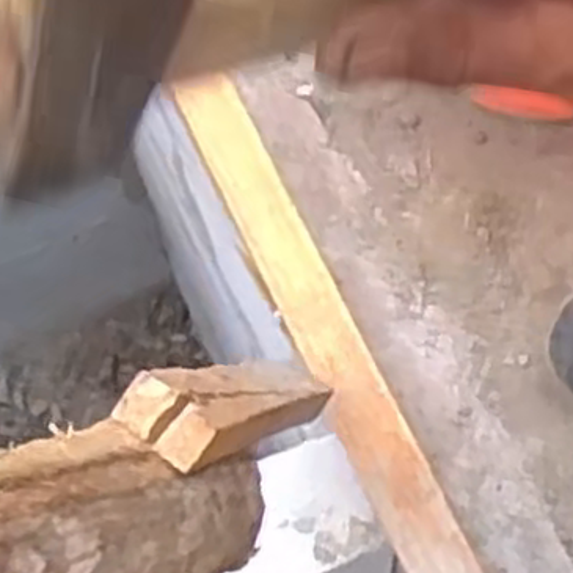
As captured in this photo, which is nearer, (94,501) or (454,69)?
(454,69)

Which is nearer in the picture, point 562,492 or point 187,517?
point 187,517

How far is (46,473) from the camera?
1.007 ft

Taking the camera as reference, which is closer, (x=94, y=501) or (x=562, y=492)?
(x=94, y=501)

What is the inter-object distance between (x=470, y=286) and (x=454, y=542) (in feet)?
0.601

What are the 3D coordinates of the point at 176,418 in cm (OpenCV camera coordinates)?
(-3.7, 4.4, 38.0)

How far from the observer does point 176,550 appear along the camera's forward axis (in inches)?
14.04

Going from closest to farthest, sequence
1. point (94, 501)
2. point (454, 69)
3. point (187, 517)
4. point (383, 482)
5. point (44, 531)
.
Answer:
point (454, 69) < point (44, 531) < point (94, 501) < point (187, 517) < point (383, 482)

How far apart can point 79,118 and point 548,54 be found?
0.113 m

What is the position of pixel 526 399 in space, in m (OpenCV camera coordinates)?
(0.142, 0.067, 0.658)

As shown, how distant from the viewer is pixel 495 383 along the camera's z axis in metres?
0.663

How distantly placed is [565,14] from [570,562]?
1.449 ft

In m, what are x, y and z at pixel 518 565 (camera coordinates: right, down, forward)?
(0.129, 0.156, 0.617)

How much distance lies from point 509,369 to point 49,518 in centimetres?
42.3

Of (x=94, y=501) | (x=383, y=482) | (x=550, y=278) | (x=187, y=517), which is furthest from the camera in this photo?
(x=550, y=278)

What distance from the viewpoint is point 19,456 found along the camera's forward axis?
304mm

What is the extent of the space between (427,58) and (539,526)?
43.5 cm

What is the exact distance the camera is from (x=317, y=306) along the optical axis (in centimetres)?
62.2

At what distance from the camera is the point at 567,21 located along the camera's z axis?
0.803ft

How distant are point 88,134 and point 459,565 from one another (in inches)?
16.49

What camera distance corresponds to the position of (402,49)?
0.246 meters

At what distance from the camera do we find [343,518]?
2.114 feet

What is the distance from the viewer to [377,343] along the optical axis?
0.681m
